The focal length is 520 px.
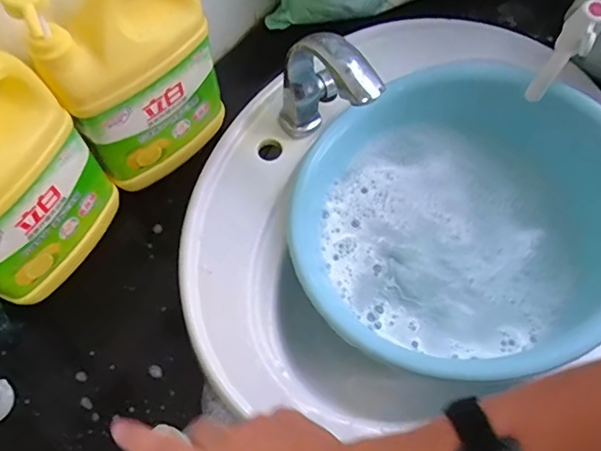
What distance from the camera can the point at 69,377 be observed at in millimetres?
487

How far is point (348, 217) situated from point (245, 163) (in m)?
0.13

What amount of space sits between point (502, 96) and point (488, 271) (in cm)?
19.9

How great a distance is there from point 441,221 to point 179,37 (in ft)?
1.07

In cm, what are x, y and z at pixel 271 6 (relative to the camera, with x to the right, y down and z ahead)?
(-3.7, -28.0, 66.6)

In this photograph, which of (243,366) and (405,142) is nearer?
(243,366)

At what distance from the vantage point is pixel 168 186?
56.9 centimetres

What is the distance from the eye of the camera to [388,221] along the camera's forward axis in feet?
1.87

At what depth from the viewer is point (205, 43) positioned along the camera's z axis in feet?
1.56

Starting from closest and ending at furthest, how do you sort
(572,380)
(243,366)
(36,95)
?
(572,380) → (36,95) → (243,366)

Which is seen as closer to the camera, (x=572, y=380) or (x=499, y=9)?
(x=572, y=380)

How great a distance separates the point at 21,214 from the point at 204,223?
0.563 feet

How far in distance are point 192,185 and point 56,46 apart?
21.9 centimetres

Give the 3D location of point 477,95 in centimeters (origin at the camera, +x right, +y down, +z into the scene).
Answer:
(20.4, -15.0, 60.2)

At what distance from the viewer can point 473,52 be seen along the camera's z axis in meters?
0.64

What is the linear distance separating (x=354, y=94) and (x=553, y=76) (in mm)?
214

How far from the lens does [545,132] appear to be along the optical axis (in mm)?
551

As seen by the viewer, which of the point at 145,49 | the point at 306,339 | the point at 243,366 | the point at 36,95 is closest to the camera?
the point at 36,95

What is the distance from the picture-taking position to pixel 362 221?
1.868ft

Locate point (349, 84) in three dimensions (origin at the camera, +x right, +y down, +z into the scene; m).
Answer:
(0.042, -0.122, 0.449)

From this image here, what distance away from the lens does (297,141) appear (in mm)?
586

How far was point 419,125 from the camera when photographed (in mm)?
609

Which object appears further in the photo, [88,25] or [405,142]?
[405,142]
